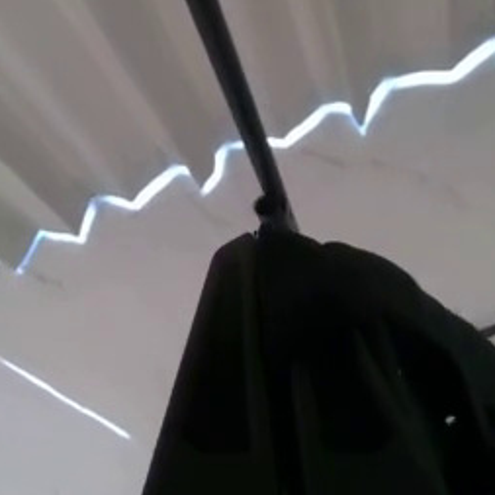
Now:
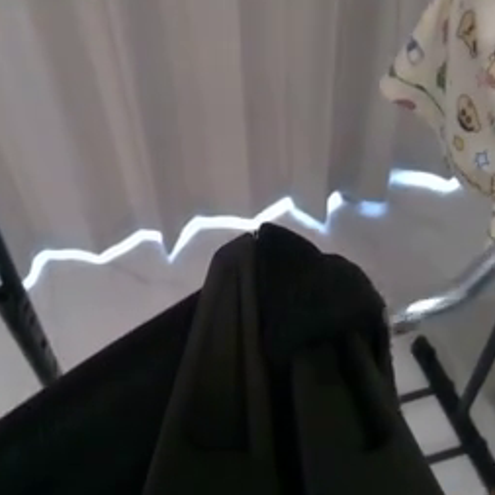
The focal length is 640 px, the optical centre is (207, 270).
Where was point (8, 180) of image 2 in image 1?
[182, 76]
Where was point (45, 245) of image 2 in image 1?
[225, 137]
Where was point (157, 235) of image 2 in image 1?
[344, 107]
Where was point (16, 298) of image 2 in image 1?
[280, 208]
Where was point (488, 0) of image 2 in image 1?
out of view
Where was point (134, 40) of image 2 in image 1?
out of view
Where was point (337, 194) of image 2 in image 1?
out of view
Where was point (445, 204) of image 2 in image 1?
out of view
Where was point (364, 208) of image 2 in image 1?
out of view
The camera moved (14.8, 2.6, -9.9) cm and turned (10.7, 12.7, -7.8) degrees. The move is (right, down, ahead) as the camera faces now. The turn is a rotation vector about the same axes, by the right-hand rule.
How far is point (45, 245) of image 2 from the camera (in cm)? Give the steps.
Match in image 1: (225, 137)
Lens distortion: small
With the camera's turn undone = (225, 137) rotated by (-10.7, -12.7, 7.8) degrees = (93, 251)
Shift in x = 93 - 45 = 48 px
Pixels from centre = 93 - 207 = -114 px
Depth = (focal length * move right - pixels from centre * move ahead) / shift = (640 * 14.8 - (-114) * (-9.9)) / 48 = (9472 - 1128.6) / 48 = 8343.4 / 48 = 173.8 cm
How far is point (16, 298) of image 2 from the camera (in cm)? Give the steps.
Match in image 1: (280, 208)
Lens distortion: small
With the camera's turn undone = (280, 208) rotated by (-10.7, -12.7, 7.8) degrees = (137, 329)
Shift in x = 137 - 16 = 121 px
Pixels from centre = 137 - 207 = -70 px
Depth = (focal length * move right - pixels from centre * move ahead) / shift = (640 * 14.8 - (-70) * (-9.9)) / 121 = (9472 - 693) / 121 = 8779 / 121 = 72.6 cm
